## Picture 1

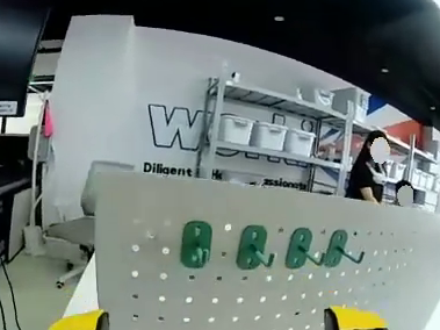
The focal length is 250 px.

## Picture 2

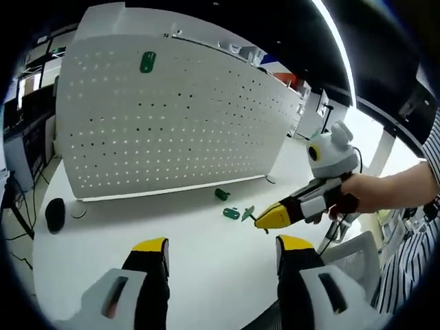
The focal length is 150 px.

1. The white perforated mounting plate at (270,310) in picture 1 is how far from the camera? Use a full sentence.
The camera is separated from the white perforated mounting plate at (270,310) in picture 1 by 23 cm.
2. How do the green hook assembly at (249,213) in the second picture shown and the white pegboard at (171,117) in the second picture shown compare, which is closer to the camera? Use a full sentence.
For the green hook assembly at (249,213) in the second picture shown versus the white pegboard at (171,117) in the second picture shown, closer to the camera is the green hook assembly.
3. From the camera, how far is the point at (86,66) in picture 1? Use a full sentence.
The range from the camera to the point at (86,66) in picture 1 is 223 cm.
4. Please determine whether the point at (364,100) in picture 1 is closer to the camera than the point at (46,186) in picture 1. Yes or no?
no
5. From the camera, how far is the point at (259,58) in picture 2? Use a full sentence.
Looking through the camera, the point at (259,58) in picture 2 is about 227 cm away.
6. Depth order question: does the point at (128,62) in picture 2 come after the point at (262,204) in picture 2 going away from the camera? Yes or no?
no
